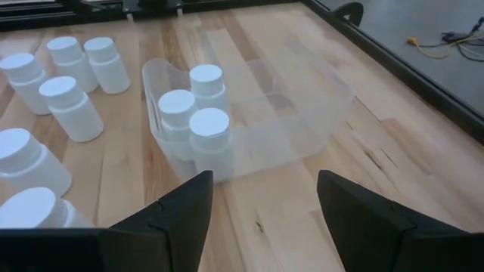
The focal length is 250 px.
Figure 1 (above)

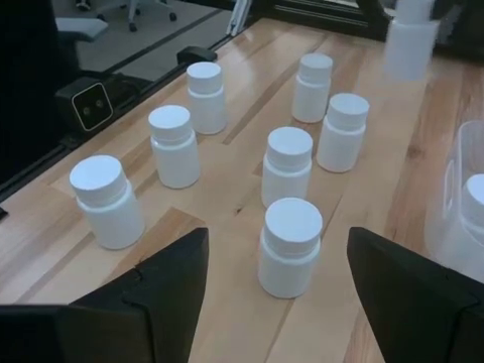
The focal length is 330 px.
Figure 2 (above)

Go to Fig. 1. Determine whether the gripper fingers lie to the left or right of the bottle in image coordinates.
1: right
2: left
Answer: 1: right
